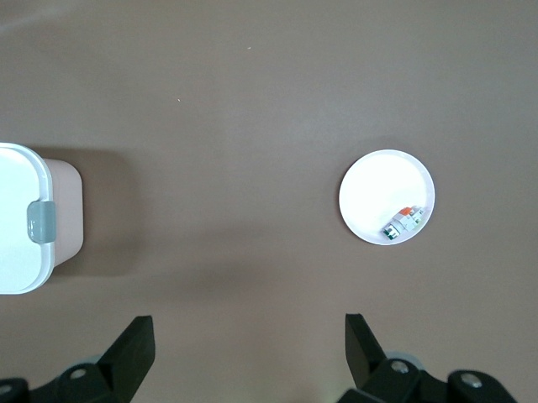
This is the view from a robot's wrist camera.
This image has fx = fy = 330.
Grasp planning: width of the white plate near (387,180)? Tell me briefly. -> Maybe 184 millimeters.
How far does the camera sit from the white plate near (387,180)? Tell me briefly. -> 637 millimeters, roughly.
